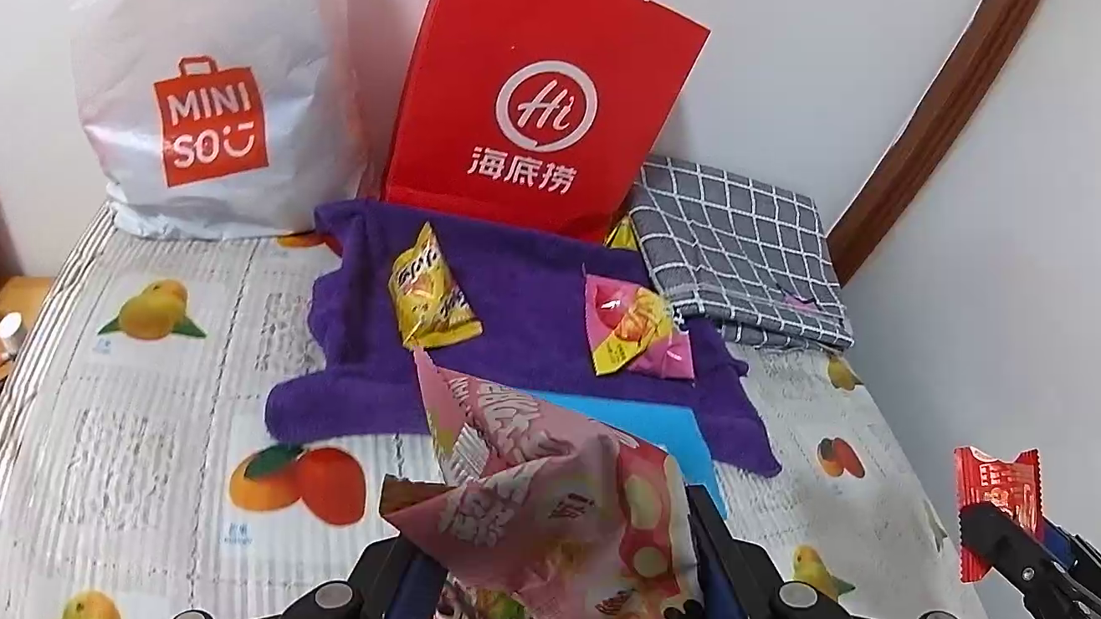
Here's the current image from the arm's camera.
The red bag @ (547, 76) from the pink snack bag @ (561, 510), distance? 37.6 centimetres.
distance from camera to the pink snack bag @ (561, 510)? 8.5 centimetres.
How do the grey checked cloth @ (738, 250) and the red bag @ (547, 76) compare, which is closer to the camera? The red bag.
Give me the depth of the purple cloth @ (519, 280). 46.1 centimetres.
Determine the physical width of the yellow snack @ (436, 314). 4.7 centimetres.
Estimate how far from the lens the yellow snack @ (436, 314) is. 35.6 centimetres.
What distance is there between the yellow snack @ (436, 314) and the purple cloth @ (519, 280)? 12.4 centimetres.
